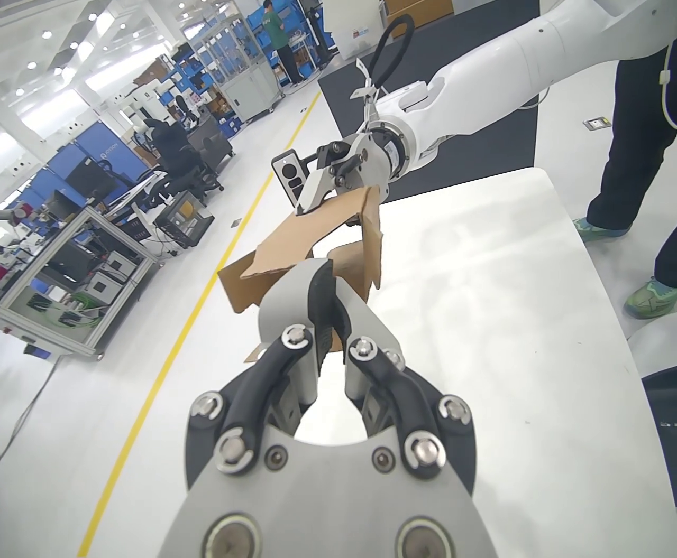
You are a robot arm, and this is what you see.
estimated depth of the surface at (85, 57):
495.5 cm
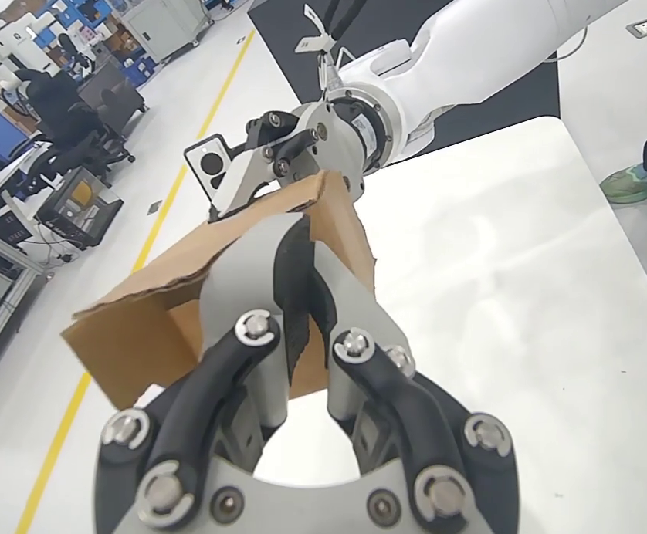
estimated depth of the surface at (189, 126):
322.4 cm
